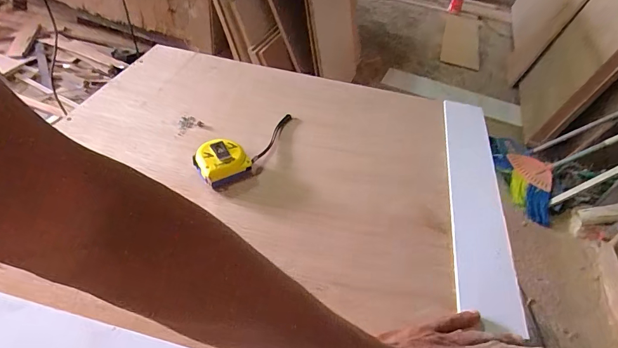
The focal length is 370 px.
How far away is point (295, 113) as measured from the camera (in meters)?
0.633

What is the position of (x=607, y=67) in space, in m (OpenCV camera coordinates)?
(1.072, -0.382, 1.329)

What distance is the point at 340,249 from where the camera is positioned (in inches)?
17.58

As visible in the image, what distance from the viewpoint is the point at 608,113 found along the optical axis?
133.0 centimetres

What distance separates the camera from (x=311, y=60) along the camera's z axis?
1.677 m

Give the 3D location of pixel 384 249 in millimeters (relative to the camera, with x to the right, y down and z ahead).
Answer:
(93, 92, 450)

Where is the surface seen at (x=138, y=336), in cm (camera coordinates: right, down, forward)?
(-16.1, 15.3, 34.7)

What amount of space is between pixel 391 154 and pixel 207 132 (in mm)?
291

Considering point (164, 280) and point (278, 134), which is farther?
point (278, 134)

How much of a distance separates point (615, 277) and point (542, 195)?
332 millimetres

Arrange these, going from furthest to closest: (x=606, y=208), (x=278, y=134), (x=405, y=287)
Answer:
(x=606, y=208)
(x=278, y=134)
(x=405, y=287)

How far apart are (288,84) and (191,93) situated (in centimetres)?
17.6

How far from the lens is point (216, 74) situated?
0.715 meters

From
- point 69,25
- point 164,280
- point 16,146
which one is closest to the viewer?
point 16,146

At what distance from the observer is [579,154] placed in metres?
1.313

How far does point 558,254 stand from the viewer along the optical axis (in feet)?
3.991

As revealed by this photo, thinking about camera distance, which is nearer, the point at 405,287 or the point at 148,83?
the point at 405,287

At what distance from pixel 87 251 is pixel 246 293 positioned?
10.6cm

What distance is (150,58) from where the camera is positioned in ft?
2.373

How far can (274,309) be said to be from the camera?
0.273m

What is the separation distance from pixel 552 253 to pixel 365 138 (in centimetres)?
100.0

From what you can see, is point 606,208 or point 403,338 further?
point 606,208

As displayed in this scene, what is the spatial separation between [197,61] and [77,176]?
1.904ft
